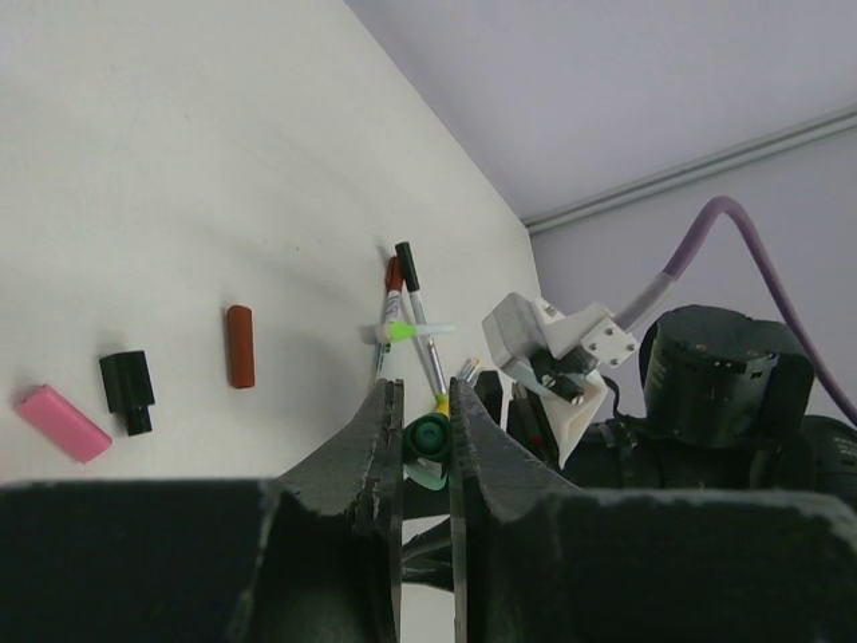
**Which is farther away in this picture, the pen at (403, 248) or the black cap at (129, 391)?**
My answer is the pen.

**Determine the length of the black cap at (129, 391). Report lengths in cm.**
It measures roughly 3.3 cm.

